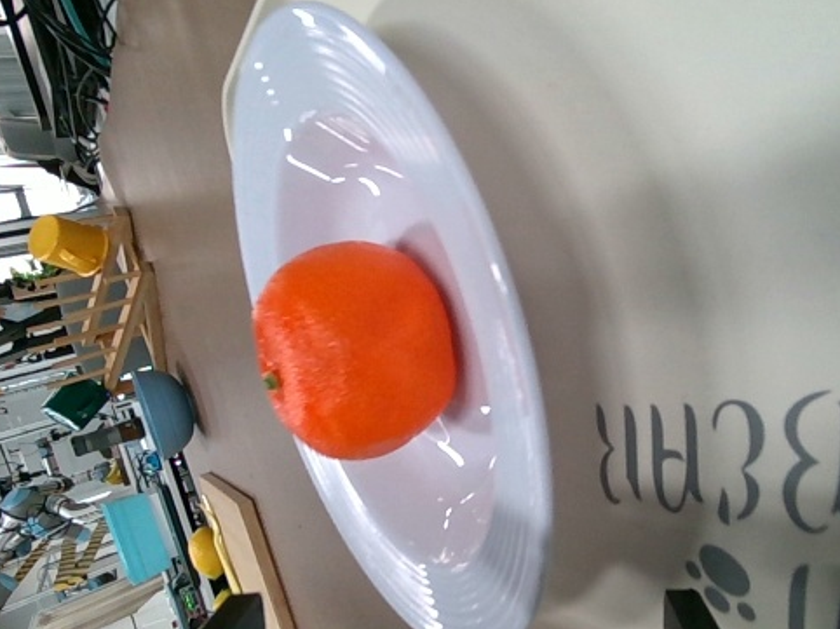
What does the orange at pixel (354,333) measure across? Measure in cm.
6.2
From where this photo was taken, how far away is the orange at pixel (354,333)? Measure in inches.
7.8
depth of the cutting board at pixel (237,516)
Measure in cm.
76.0
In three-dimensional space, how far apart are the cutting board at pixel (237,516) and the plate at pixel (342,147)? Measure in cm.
63.6
